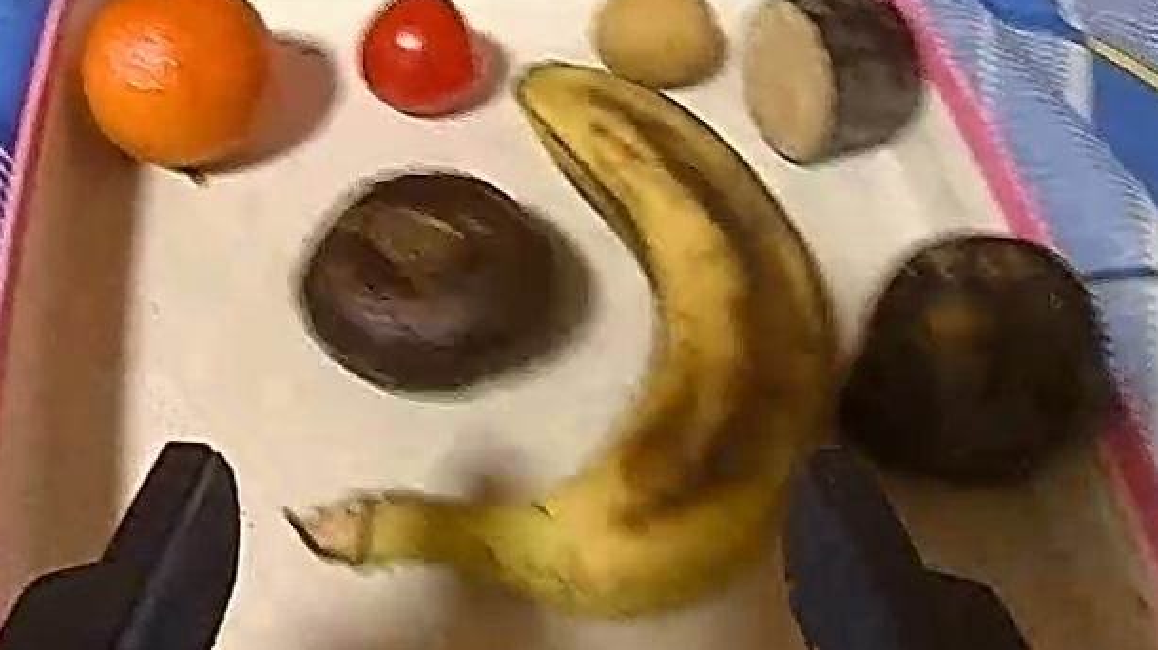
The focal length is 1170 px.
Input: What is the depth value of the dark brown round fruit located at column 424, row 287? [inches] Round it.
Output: 8
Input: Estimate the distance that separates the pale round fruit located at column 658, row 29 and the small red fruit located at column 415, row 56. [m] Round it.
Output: 0.06
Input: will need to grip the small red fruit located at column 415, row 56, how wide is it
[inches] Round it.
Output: 1
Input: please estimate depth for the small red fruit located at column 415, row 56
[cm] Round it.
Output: 24
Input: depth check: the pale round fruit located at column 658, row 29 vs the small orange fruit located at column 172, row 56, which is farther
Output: pale round fruit
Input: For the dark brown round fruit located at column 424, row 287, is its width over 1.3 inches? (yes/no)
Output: Yes.
